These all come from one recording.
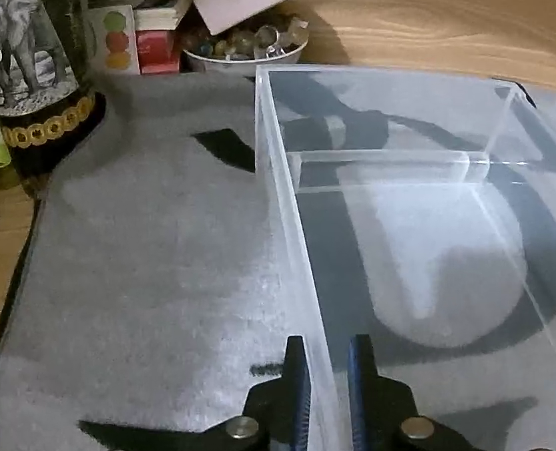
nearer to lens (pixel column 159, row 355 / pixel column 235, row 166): pixel column 159, row 355
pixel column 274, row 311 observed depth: 192 millimeters
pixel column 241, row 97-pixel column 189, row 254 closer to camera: pixel column 189, row 254
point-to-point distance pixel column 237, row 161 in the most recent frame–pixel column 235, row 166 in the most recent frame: 5 millimeters
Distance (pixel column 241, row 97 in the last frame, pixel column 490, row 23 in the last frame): 308 millimeters
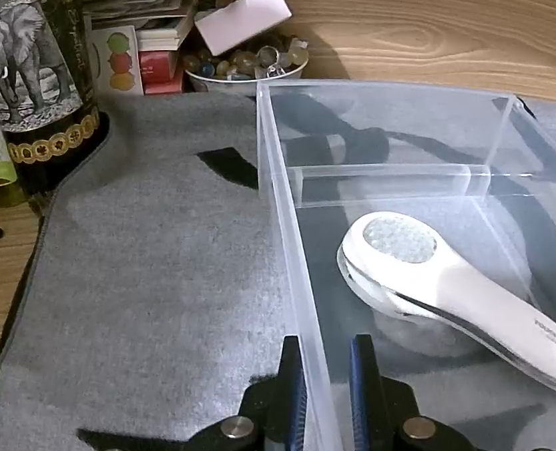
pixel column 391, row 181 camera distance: 260 millimeters
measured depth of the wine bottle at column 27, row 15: 168 millimeters
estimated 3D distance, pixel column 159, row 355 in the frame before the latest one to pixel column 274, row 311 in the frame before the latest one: 58 millimeters
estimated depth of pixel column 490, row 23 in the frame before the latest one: 380 millimeters
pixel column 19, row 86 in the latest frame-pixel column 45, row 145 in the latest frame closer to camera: pixel column 19, row 86 in the latest frame
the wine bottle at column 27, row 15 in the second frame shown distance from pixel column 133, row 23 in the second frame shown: 97 millimeters
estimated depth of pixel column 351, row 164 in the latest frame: 250 millimeters
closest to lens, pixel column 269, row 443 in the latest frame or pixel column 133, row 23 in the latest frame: pixel column 269, row 443 in the latest frame
